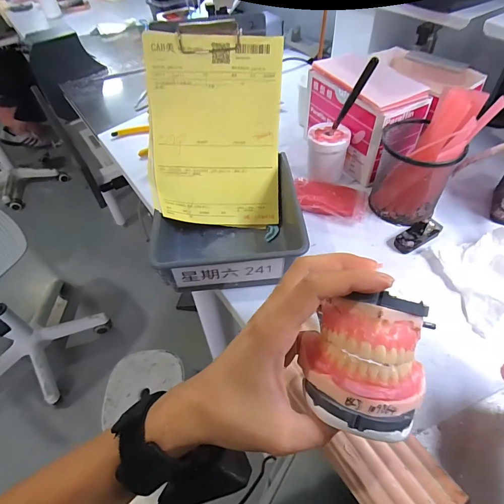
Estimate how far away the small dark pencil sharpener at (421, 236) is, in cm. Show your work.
Opposite edges: (396, 248), (438, 222)
Real span ≈ 5.9 cm
Span in pixels = √((438 − 396)² + (248 − 222)²) = 49 px
Focal length ≈ 340 px
Depth = focal length × real span ÷ span in pixels = 340 × 5.9 ÷ 49 = 40.9 cm
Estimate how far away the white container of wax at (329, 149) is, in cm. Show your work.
Opposite edges: (329, 122), (329, 183)
Real span ≈ 8.3 cm
Span in pixels = 183 − 122 = 61 px
Depth = focal length × real span ÷ span in pixels = 340 × 8.3 ÷ 61 = 46.3 cm
